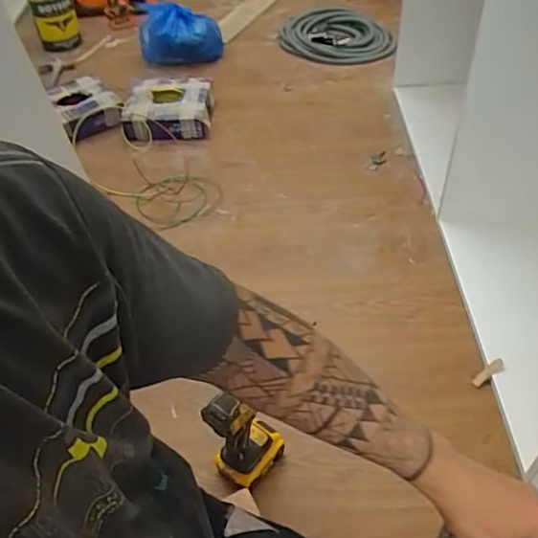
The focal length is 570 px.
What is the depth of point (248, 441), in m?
0.912
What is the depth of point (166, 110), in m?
1.751
